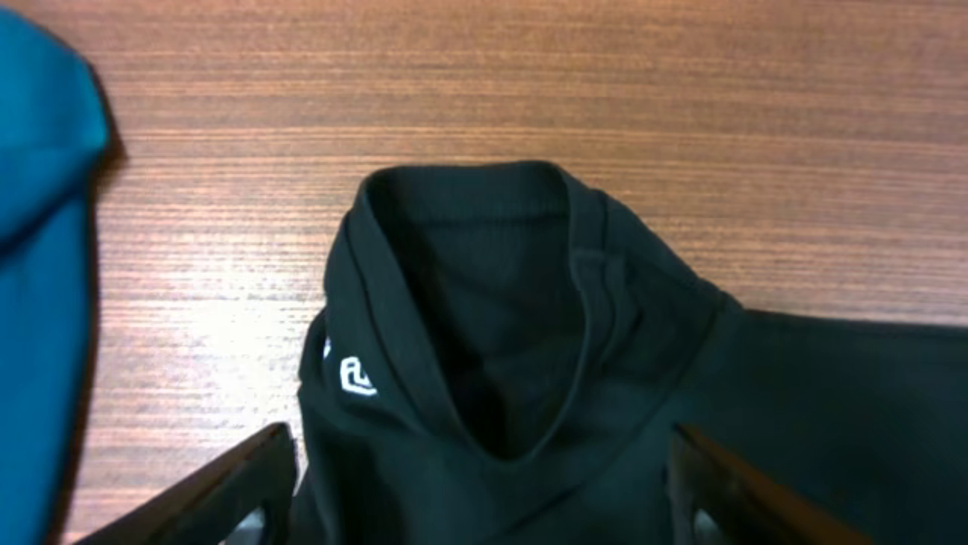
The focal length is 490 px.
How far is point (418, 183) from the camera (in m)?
0.182
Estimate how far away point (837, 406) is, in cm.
17.3
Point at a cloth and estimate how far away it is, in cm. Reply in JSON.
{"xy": [522, 338], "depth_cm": 17.7}
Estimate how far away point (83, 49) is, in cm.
21.2
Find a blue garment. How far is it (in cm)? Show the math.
Location: (52, 111)
Edge pixels: (54, 40), (54, 504)
Size in the image = 504 - 40 = 464 px
Real size ≈ 18.3 cm
Distance = focal length × real size / size in the image = 490 × 18.3 / 464 = 19.3 cm
